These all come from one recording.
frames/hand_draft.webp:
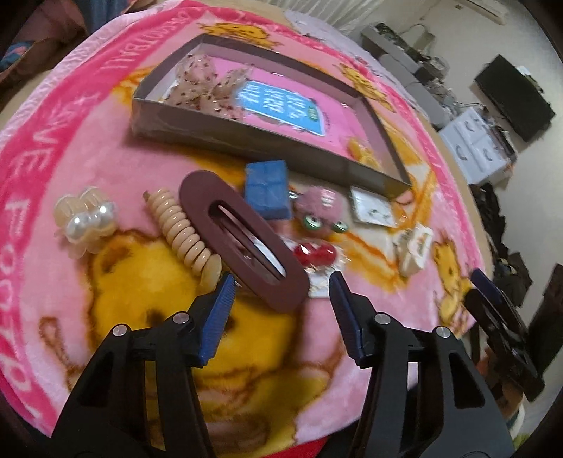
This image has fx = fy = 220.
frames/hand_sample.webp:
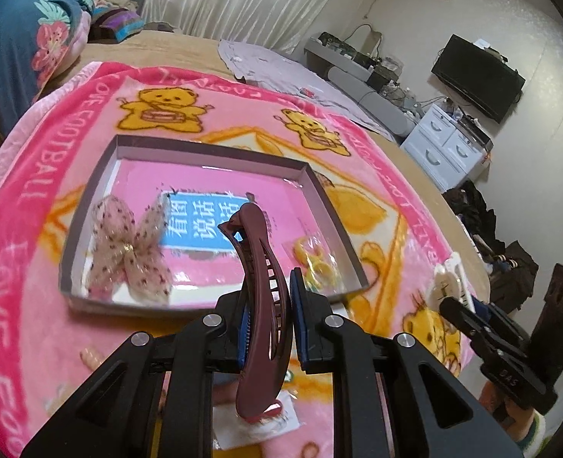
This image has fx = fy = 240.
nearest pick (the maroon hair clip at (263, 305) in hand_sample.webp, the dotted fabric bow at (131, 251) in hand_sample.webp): The maroon hair clip.
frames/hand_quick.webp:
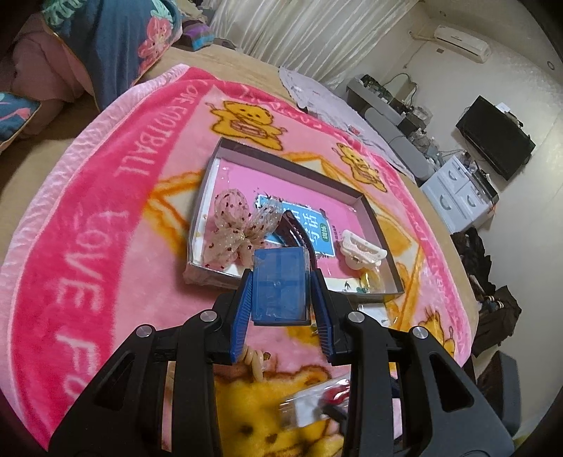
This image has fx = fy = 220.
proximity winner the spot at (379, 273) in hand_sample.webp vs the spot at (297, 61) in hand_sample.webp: The spot at (379, 273) in hand_sample.webp.
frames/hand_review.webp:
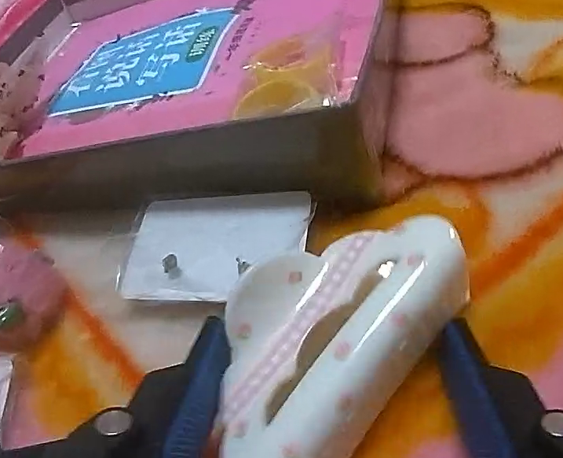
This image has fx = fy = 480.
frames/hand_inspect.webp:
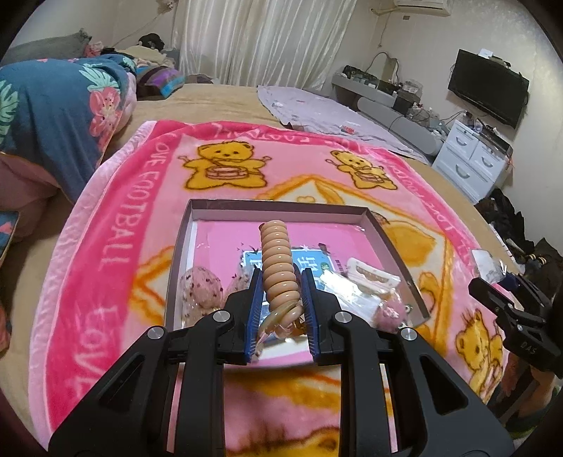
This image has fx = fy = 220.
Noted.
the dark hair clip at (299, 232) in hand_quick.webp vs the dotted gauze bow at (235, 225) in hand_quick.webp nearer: The dotted gauze bow.
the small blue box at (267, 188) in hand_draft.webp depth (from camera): 6 inches.
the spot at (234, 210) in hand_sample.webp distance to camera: 11 inches.
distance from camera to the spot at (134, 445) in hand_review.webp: 3 inches.
